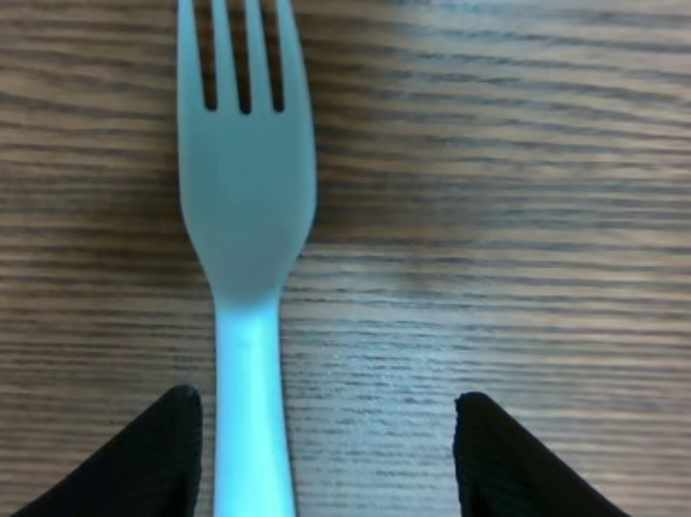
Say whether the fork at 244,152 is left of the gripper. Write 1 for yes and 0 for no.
1
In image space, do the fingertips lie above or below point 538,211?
below
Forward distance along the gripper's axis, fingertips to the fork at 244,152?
28 mm
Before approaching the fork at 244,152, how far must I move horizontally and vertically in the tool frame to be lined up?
15 mm left; 37 mm up
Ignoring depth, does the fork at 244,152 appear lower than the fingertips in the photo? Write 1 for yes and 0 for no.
0
